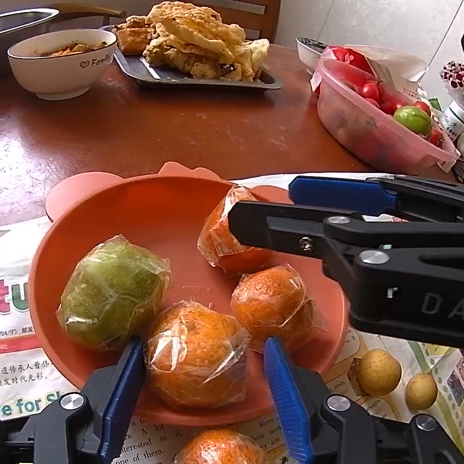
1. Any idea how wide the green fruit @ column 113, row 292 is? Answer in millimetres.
36 millimetres.
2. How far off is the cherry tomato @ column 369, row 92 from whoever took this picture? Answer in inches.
12.6 inches.
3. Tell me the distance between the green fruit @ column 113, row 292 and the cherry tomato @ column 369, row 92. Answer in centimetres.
41.4 centimetres.
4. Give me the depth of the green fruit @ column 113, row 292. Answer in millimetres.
111 millimetres.
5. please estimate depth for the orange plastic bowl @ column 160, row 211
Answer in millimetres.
177 millimetres.
